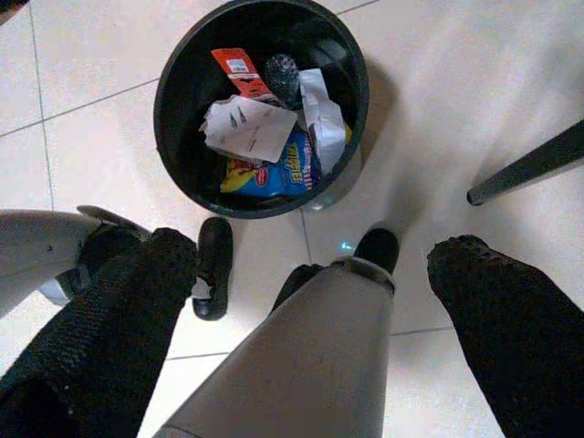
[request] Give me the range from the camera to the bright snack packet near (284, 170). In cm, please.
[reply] Close to 52.4 cm.
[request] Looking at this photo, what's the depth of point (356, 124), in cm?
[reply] It's 41.9 cm away.
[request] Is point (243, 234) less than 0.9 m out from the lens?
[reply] Yes.
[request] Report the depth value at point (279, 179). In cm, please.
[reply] It's 52.3 cm away.
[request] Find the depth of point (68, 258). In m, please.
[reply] Depth: 0.333 m.
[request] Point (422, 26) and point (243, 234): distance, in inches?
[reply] Just about 17.5 in.
